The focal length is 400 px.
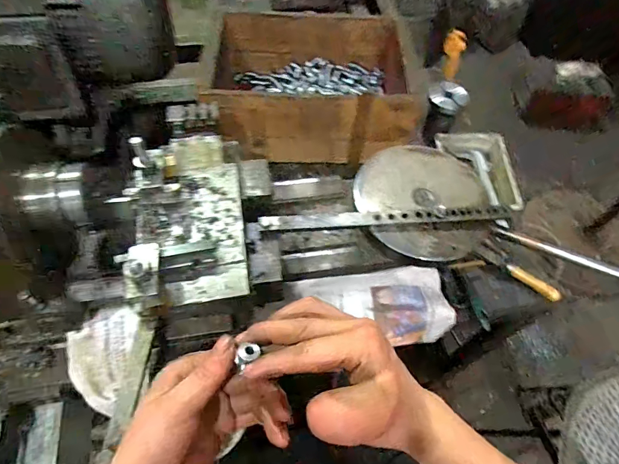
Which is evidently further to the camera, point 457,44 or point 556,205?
point 556,205

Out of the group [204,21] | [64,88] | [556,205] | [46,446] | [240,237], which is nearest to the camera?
[240,237]

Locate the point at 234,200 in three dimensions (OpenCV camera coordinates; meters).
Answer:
(-0.087, -0.036, 0.472)

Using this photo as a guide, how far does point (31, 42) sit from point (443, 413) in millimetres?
678

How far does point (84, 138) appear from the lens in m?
0.651

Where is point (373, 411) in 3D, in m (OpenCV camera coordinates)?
(0.038, 0.106, 0.235)

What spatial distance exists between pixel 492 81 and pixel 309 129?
1.826m

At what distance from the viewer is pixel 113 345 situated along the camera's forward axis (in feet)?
1.868

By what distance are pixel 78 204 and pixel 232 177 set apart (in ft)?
0.536

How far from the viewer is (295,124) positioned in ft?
2.253

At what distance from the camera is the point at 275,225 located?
0.510 m

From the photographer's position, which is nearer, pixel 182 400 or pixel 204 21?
pixel 182 400

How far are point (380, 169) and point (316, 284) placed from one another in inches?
7.53

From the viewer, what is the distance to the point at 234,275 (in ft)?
1.376

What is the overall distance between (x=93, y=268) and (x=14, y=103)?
0.264 metres

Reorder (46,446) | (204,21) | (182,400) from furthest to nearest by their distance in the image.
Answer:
(204,21) > (46,446) > (182,400)

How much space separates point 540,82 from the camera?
1854 mm

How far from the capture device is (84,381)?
0.568 meters

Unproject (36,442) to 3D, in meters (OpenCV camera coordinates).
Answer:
(-0.369, 0.285, 0.554)

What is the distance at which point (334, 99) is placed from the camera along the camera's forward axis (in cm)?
65.6

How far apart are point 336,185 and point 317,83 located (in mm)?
305

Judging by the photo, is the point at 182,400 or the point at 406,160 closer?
the point at 182,400

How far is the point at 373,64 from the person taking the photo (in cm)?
82.8
